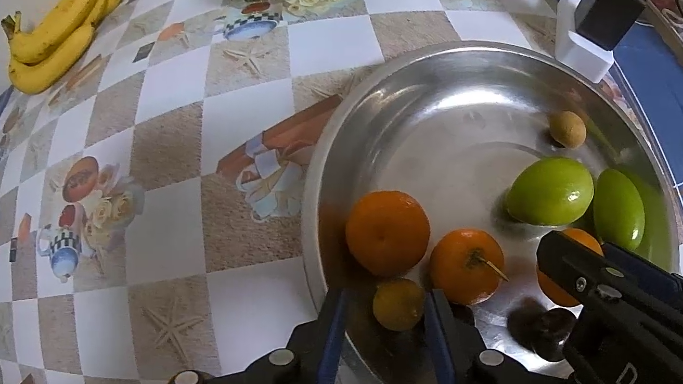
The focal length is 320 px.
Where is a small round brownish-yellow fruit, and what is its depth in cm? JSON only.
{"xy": [398, 301], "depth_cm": 14.5}
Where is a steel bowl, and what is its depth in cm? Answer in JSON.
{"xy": [444, 124], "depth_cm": 19.5}
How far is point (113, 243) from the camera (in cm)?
16.3
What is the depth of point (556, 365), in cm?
15.4
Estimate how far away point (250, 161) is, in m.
0.184
